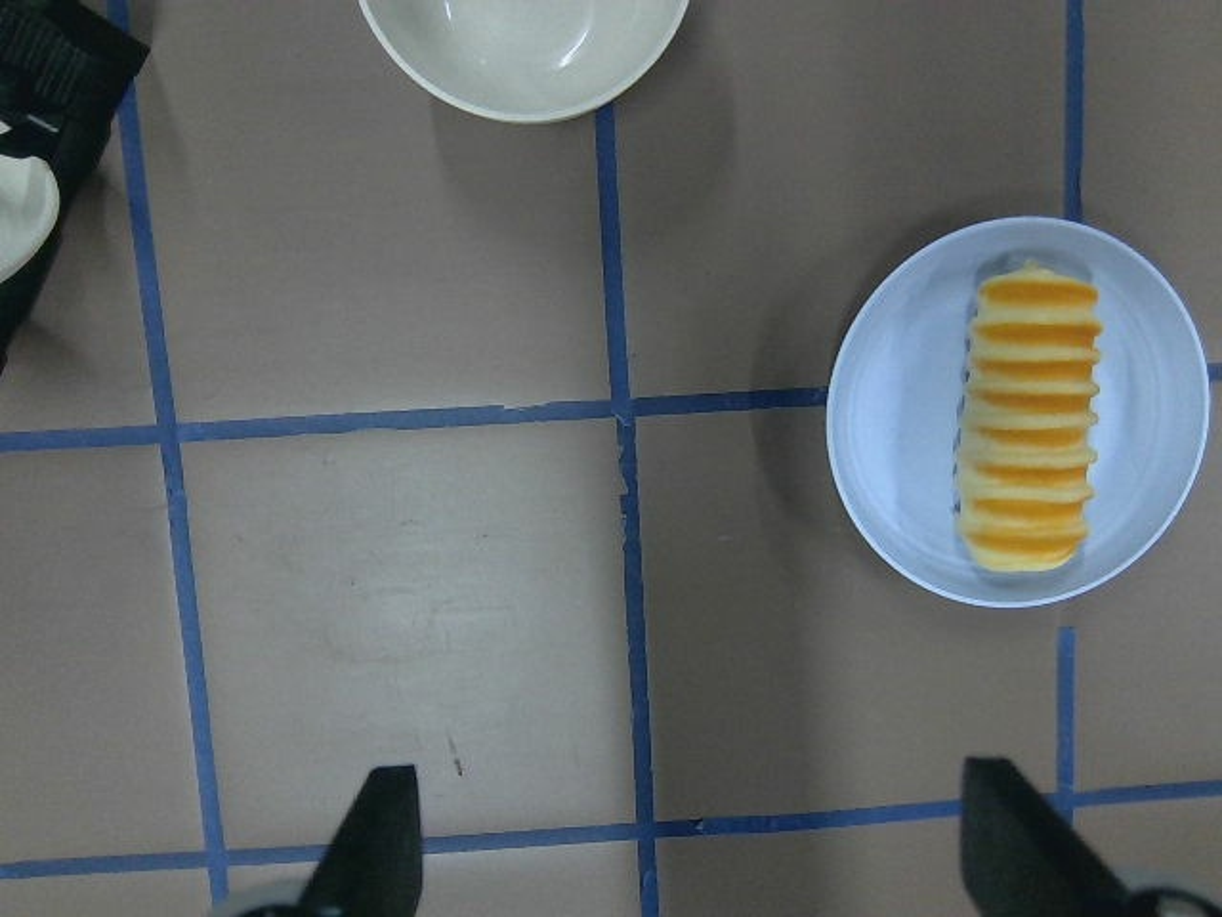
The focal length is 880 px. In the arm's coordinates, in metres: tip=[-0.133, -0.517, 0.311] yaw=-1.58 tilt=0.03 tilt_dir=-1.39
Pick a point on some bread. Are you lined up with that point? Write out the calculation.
Bread: pixel (1024, 453)
Where the gripper would land: (624, 508)
Error right in the image ≈ 0.203 m
Error up in the image ≈ 0.031 m
Image right, in the arm's axes = (cos(yaw), sin(yaw)) = (cos(-1.58), sin(-1.58)) = (-0.009, -1.000)
Image up, in the arm's axes = (-sin(yaw), cos(yaw)) = (1.000, -0.009)
Move = error right * image right + error up * image up = 0.203 * (-0.009, -1.000) + 0.031 * (1.000, -0.009) = (0.029, -0.203) m
Target = tip + move = (-0.133, -0.517) + (0.029, -0.203) = (-0.104, -0.720) m
Distance to move = sqrt(0.029^2 + (-0.203)^2) = 0.205 m
Lined up (within 0.02 m)? 0.205 >= 0.02, so no
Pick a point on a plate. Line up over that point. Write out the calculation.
Plate: pixel (898, 377)
Where the gripper would land: (624, 508)
Error right in the image ≈ 0.147 m
Error up in the image ≈ 0.069 m
Image right, in the arm's axes = (cos(yaw), sin(yaw)) = (cos(-1.58), sin(-1.58)) = (-0.009, -1.000)
Image up, in the arm's axes = (-sin(yaw), cos(yaw)) = (1.000, -0.009)
Move = error right * image right + error up * image up = 0.147 * (-0.009, -1.000) + 0.069 * (1.000, -0.009) = (0.068, -0.148) m
Target = tip + move = (-0.133, -0.517) + (0.068, -0.148) = (-0.065, -0.665) m
Distance to move = sqrt(0.068^2 + (-0.148)^2) = 0.163 m
Lined up already (within 0.02 m)? 0.163 >= 0.02, so no
